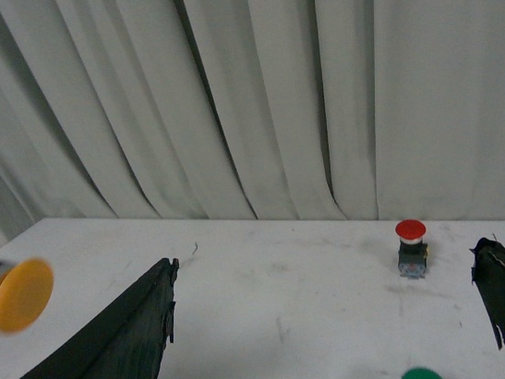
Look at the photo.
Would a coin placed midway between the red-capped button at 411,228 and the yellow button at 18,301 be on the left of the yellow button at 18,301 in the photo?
no
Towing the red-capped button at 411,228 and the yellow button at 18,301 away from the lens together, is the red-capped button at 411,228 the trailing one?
no
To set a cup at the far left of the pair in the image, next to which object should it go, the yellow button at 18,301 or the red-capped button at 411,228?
the yellow button
